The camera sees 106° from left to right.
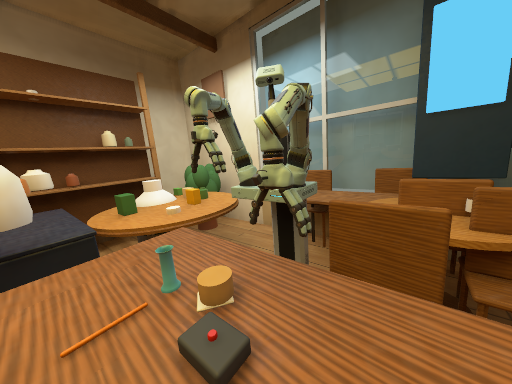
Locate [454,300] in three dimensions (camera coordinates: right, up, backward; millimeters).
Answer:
(1454, -795, -1422)

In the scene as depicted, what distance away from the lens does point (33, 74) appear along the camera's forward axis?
2.343m

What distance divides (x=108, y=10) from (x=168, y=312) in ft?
12.614

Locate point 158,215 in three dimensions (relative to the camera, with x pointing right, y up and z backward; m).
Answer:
(-0.874, -0.211, -1.739)

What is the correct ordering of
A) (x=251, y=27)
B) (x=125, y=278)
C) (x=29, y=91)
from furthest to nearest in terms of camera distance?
(x=251, y=27) → (x=29, y=91) → (x=125, y=278)

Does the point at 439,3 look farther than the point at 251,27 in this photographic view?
No

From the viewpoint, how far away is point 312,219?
2.541 meters

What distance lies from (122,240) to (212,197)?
202.0cm

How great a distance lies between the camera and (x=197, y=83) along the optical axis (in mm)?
3782

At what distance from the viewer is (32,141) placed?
7.755 feet

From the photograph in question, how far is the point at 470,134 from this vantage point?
5.390 feet

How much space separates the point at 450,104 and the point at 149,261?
8.225 feet

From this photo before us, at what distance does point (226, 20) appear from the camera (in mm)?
2957

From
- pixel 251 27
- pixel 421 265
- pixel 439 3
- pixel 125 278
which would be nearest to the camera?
pixel 125 278

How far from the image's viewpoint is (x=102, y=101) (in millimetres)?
2870

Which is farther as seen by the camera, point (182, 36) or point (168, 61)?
point (168, 61)

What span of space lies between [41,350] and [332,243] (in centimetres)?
103.4

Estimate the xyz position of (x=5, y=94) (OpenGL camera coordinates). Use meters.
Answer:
(-2.672, 1.040, -2.070)

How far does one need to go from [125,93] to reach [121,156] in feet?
3.297

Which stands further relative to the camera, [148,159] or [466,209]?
[148,159]

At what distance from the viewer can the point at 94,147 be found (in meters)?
2.594

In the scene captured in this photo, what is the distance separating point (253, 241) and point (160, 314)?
229.3cm

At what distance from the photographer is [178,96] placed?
4.083 m
